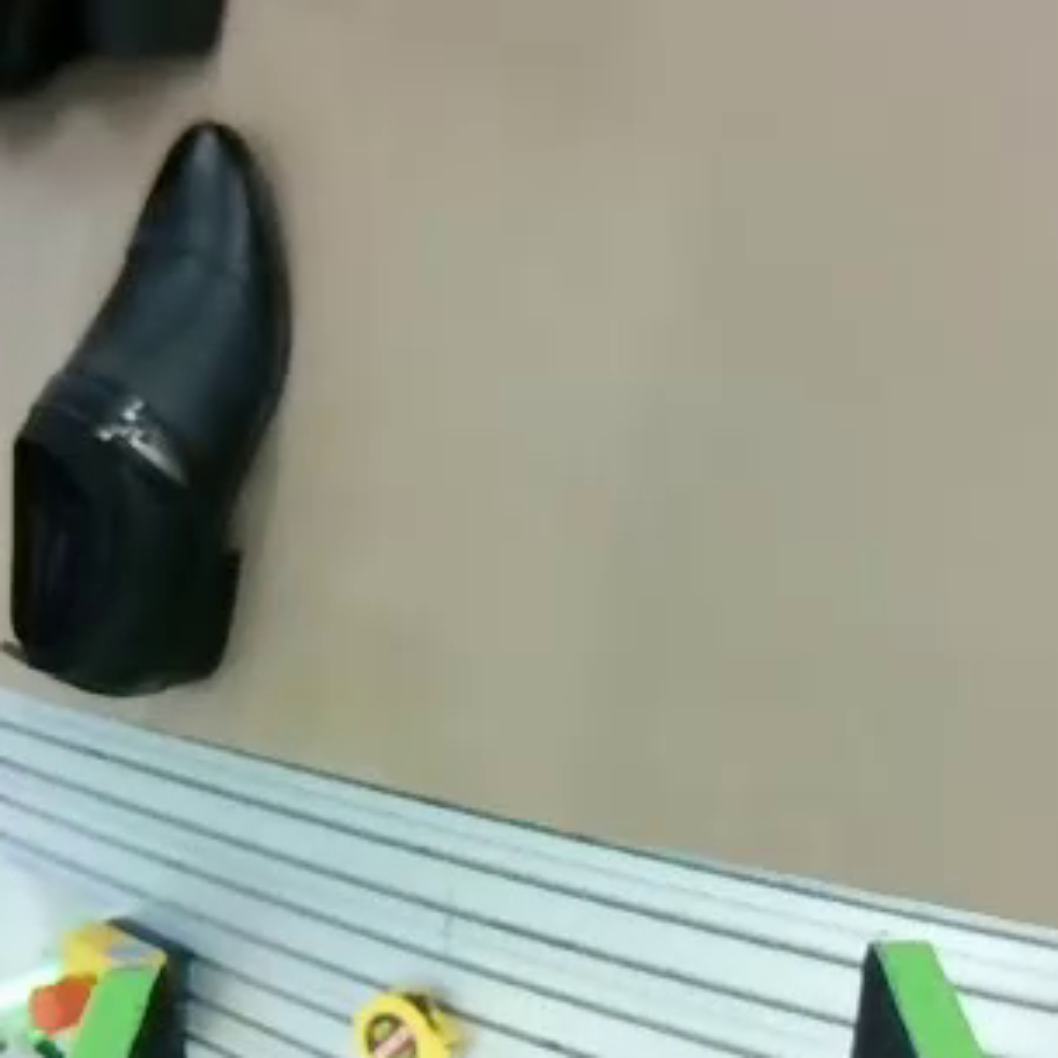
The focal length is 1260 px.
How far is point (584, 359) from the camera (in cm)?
48.2
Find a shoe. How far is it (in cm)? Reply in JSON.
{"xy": [140, 438], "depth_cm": 52.5}
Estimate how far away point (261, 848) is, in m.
0.787
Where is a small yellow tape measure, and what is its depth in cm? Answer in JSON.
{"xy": [404, 1031], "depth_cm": 70.2}
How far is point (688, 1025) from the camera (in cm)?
61.8
